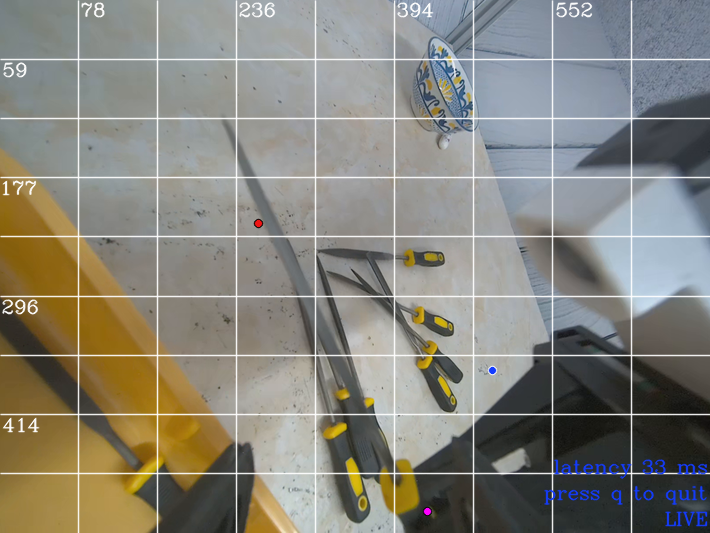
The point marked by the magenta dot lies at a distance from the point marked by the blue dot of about 360 millimetres.
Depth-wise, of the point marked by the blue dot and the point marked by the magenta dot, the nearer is the point marked by the magenta dot.
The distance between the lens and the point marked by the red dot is 218 millimetres.
